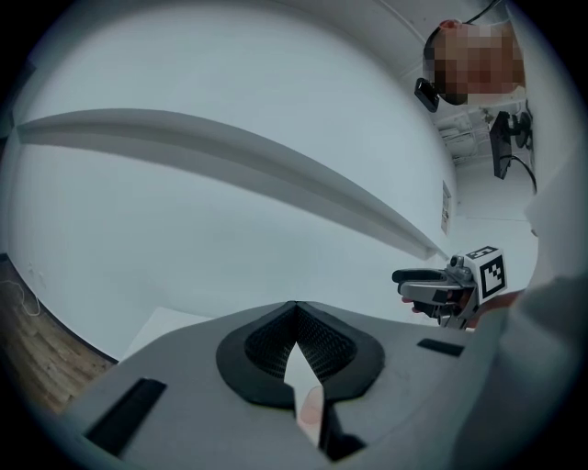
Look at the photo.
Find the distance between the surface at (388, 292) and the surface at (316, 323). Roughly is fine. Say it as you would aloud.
one hundred twenty-one centimetres
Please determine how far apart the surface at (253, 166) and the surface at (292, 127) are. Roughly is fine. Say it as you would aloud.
twenty-three centimetres
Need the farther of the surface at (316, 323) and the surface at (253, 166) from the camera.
the surface at (253, 166)
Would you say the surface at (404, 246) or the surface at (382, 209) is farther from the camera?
the surface at (404, 246)
